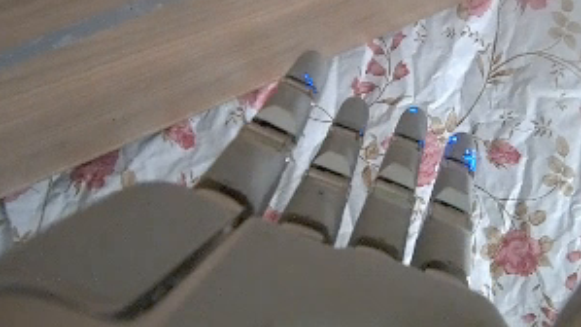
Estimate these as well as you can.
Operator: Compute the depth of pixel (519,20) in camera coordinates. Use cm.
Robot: Around 50.6 cm.
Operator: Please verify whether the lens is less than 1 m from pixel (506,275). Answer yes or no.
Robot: Yes.
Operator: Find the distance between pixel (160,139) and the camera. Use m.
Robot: I'd say 0.553 m.
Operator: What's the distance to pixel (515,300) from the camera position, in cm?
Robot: 49.4 cm from the camera.
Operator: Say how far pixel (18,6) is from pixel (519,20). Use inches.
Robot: 19.7 in or so.
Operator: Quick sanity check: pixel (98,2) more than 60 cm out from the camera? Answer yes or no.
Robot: No.
